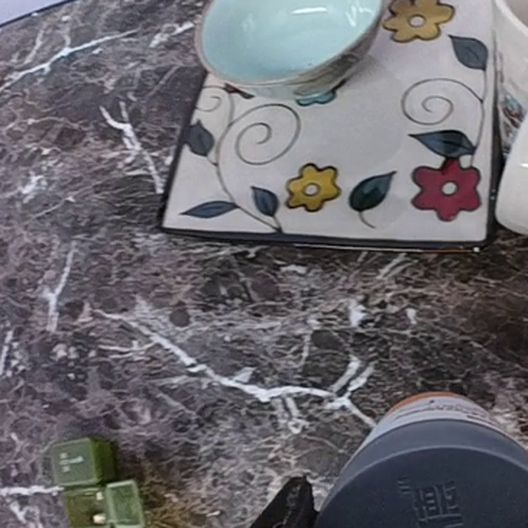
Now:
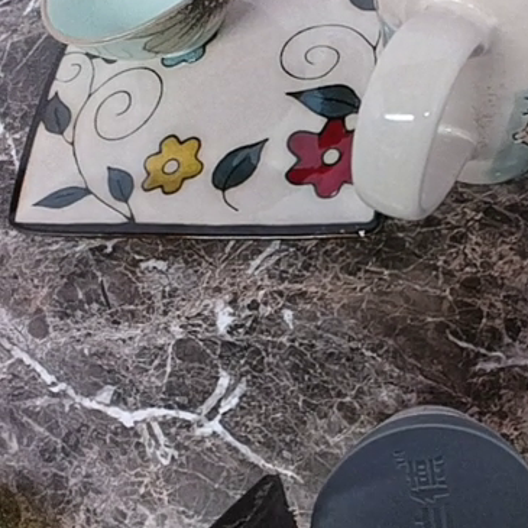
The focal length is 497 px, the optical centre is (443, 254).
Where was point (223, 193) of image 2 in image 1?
[360, 213]
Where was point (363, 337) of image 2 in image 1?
[472, 332]
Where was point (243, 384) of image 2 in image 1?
[371, 367]
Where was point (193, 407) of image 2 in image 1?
[325, 385]
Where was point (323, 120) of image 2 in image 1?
[441, 159]
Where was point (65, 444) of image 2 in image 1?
[200, 416]
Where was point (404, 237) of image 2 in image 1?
[506, 255]
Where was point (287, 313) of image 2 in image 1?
[410, 311]
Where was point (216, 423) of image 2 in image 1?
[345, 398]
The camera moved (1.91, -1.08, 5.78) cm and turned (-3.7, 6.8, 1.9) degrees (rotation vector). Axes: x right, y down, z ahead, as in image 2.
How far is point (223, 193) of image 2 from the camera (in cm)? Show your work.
In image 1: (360, 213)
Lens distortion: too large to triangulate
Estimated depth ≈ 20.7 cm
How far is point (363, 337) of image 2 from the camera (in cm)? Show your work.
In image 1: (472, 332)
Lens distortion: small
With the camera's turn undone = (472, 332) rotated by (3.7, -6.8, -1.9) degrees = (415, 299)
Shift in x = 415 - 363 = 52 px
Pixels from centre = 415 - 443 = -28 px
Depth = (focal length · move right - pixels from centre · move ahead) / shift = (497 · 1.91 - (-28) · 5.78) / 52 = (949.27 - (-161.84)) / 52 = 1111.11 / 52 = 21.4 cm
